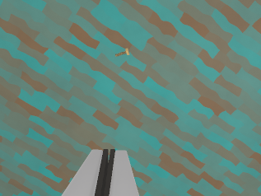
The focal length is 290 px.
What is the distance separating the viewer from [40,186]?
1.607 feet

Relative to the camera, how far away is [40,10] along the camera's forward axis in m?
0.383

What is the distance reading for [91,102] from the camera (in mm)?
431

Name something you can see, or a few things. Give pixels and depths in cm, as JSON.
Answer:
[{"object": "bolt", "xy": [123, 53], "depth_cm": 39.6}]

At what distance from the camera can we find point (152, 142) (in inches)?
17.83

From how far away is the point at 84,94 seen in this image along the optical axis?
1.398ft

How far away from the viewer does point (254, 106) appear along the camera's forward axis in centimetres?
42.6

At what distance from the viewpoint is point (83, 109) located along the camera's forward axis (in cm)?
43.5

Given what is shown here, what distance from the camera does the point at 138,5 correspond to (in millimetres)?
378
